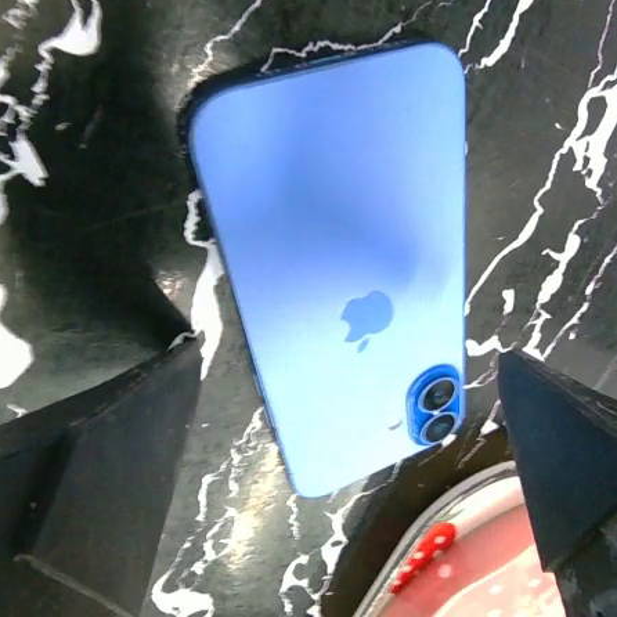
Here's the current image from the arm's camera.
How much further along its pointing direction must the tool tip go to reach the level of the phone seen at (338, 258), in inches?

0.8

